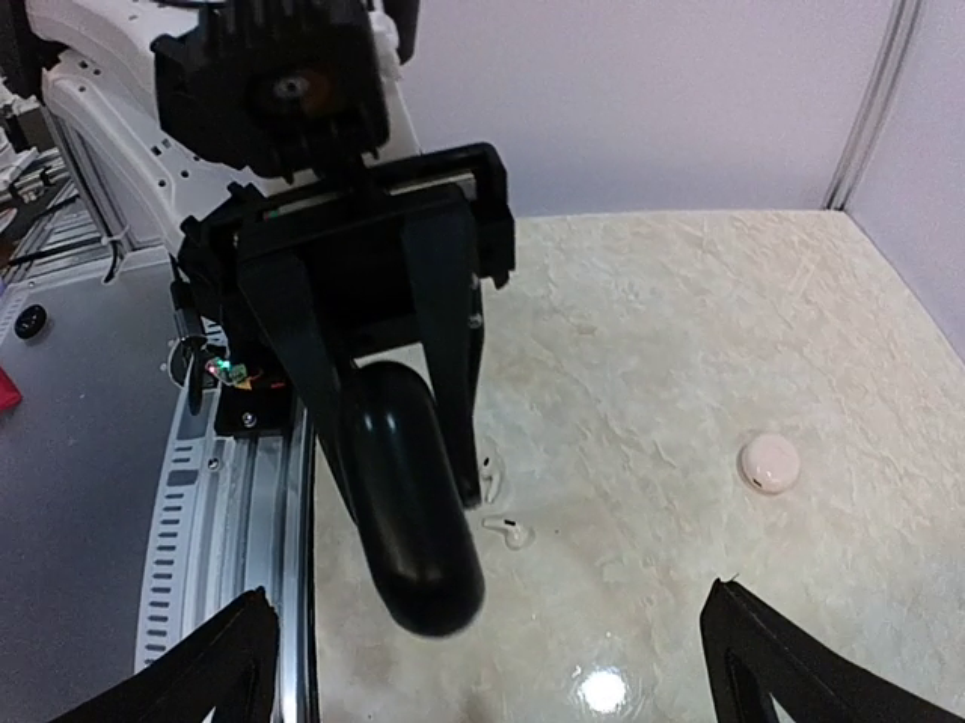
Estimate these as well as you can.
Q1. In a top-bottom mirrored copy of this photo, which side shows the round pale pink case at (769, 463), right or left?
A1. right

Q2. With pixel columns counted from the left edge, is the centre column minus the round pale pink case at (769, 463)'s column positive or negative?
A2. negative

